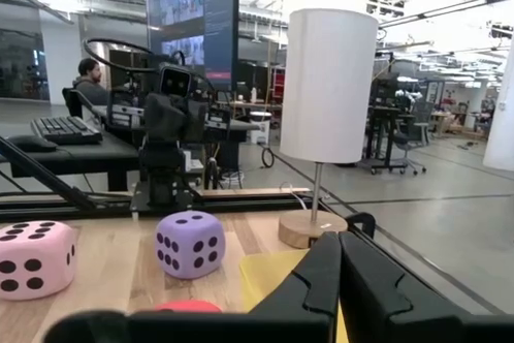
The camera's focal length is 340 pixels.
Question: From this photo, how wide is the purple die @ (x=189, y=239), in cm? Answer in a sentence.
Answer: The purple die @ (x=189, y=239) is roughly 10.2 cm across.

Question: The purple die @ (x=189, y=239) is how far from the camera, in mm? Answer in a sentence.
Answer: Seen from the camera, the purple die @ (x=189, y=239) lies at a depth of 484 mm.

